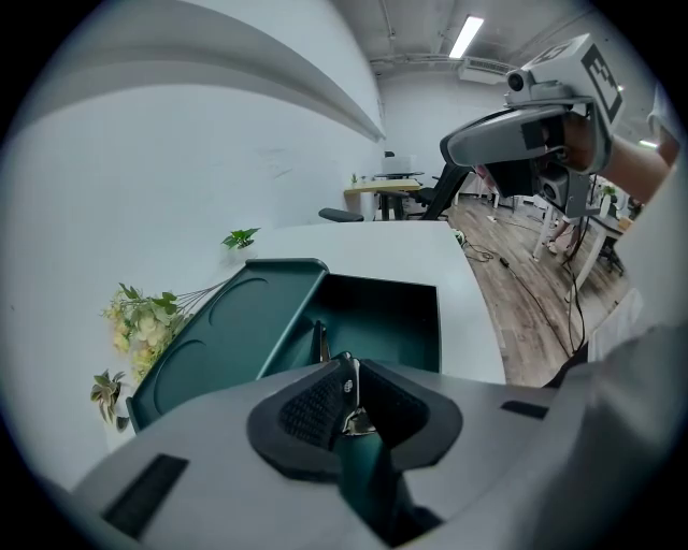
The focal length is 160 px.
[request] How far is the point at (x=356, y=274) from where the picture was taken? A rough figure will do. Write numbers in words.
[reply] twenty-eight centimetres
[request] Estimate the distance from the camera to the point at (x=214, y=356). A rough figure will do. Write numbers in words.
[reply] eleven centimetres
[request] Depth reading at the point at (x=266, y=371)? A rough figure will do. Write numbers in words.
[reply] eleven centimetres
